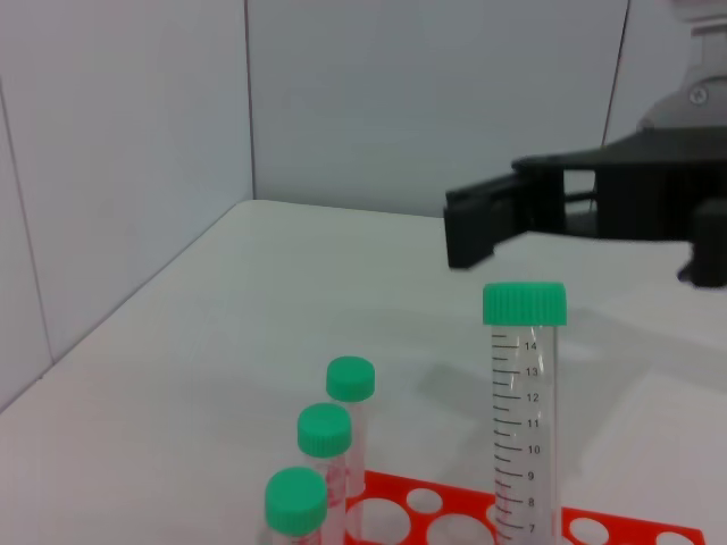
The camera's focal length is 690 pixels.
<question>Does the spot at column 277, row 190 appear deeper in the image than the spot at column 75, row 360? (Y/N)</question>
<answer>Y</answer>
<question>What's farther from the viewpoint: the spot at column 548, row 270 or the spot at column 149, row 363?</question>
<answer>Checking the spot at column 548, row 270 against the spot at column 149, row 363, the farther from the camera turns out to be the spot at column 548, row 270.</answer>
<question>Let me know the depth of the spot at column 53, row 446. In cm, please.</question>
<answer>The range from the camera to the spot at column 53, row 446 is 40.2 cm.</answer>
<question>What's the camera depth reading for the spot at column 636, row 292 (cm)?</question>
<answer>The estimated depth of the spot at column 636, row 292 from the camera is 61.7 cm.</answer>
